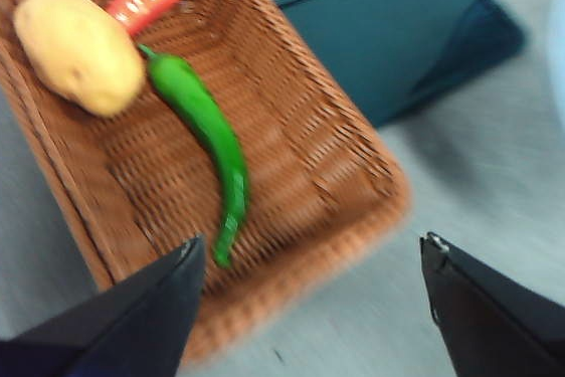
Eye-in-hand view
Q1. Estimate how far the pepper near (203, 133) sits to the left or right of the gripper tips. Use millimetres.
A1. Left: 81 mm.

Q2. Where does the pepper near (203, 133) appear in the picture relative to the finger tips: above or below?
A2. Above.

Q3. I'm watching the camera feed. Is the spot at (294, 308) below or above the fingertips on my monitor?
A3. Below.

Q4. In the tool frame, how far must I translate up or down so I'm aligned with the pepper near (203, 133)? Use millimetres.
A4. Down: 27 mm.

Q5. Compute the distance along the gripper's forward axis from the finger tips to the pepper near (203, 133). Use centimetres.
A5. 20.0 cm.

